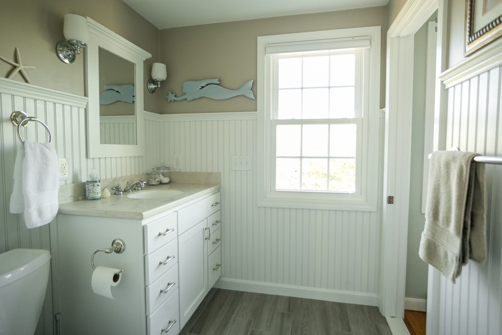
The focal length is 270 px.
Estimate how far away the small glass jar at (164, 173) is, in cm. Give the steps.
Opposite edges: (163, 165), (163, 184)
True size ~ 17.1 cm
Size in the image = 184 - 165 = 19 px
Distance from the camera = focal length * true size / size in the image = 270 * 17.1 / 19 = 243.0 cm
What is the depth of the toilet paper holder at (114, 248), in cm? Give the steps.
Opposite edges: (90, 263), (124, 242)
True size ~ 20.3 cm
Size in the image = sqrt((124 - 90)**2 + (263 - 242)**2) = 40 px
Distance from the camera = focal length * true size / size in the image = 270 * 20.3 / 40 = 137.0 cm
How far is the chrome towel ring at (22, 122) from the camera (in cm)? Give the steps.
Opposite edges: (11, 113), (51, 143)
True size ~ 24.8 cm
Size in the image = sqrt((51 - 11)**2 + (143 - 113)**2) = 50 px
Distance from the camera = focal length * true size / size in the image = 270 * 24.8 / 50 = 133.9 cm
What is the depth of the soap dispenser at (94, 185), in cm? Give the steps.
Opposite edges: (93, 168), (93, 200)
True size ~ 20.0 cm
Size in the image = 200 - 168 = 32 px
Distance from the camera = focal length * true size / size in the image = 270 * 20.0 / 32 = 168.8 cm
